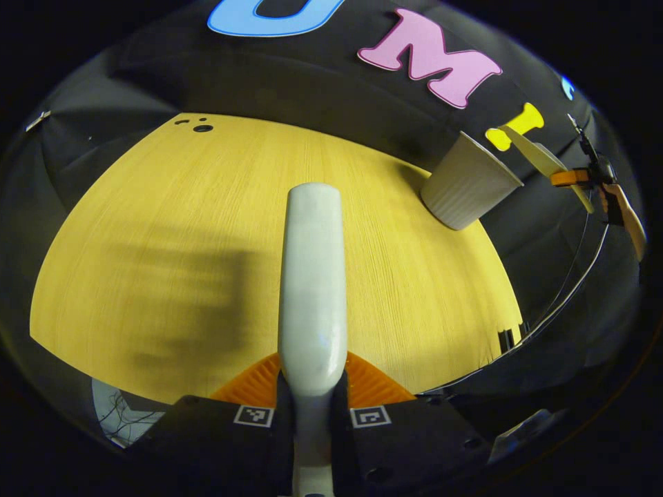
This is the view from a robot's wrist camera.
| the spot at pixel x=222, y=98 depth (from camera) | 43 cm |
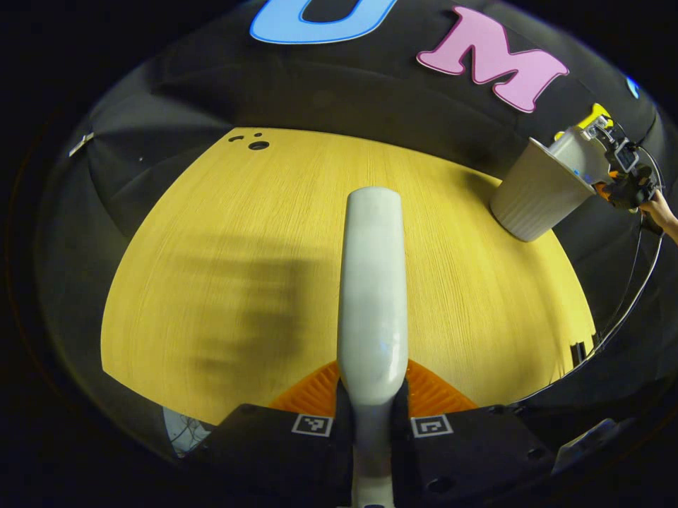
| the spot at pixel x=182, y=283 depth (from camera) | 27 cm |
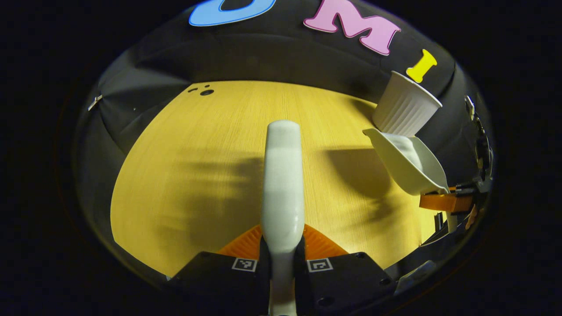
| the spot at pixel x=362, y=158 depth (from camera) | 29 cm |
